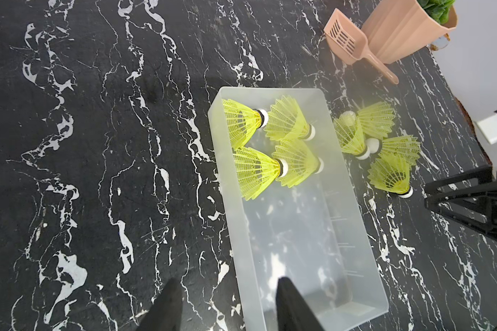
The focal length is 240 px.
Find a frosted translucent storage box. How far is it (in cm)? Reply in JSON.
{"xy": [297, 232], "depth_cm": 34.2}
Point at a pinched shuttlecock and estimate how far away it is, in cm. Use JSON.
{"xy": [247, 119], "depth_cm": 29.9}
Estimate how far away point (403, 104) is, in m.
0.531
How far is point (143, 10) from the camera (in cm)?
36.1
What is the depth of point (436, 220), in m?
0.458
